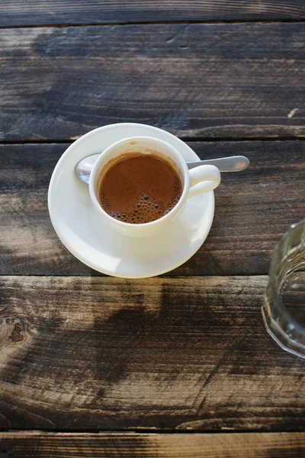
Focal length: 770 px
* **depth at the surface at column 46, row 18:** 646 millimetres
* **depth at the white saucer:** 547 millimetres
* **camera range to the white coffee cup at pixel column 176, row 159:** 536 millimetres
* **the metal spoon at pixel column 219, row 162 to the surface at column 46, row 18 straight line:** 205 millimetres
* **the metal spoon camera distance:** 563 millimetres
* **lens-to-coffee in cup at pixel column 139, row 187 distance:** 552 millimetres
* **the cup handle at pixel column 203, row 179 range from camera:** 528 millimetres
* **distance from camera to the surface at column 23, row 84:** 627 millimetres
